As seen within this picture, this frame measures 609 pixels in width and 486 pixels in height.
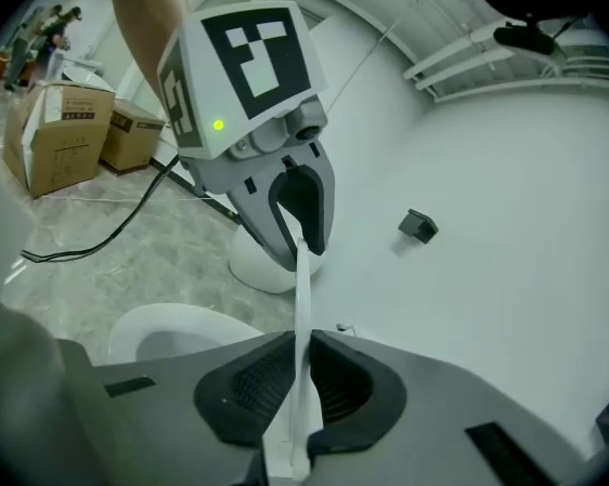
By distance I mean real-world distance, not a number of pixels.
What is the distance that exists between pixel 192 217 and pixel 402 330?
1672mm

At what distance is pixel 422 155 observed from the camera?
109.4 cm

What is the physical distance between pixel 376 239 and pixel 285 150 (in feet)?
3.522

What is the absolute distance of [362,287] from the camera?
0.934m

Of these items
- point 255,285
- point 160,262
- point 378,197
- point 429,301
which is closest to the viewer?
point 429,301

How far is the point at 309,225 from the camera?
181mm

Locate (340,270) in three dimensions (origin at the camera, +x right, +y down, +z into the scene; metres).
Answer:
(0.274, 0.204, 1.210)

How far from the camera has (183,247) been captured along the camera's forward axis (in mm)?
981

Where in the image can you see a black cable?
(115,233)

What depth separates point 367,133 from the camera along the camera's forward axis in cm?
144.8

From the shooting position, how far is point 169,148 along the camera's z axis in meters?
1.307

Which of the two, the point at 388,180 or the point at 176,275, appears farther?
the point at 388,180

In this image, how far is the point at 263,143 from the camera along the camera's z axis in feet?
0.306

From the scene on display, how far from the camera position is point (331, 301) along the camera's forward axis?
109.4cm

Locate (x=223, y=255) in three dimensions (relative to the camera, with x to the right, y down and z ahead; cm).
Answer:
(-63.4, 9.7, 121.2)

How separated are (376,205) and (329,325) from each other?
1.002 metres

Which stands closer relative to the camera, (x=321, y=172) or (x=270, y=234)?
(x=270, y=234)

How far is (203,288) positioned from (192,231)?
21.32 inches
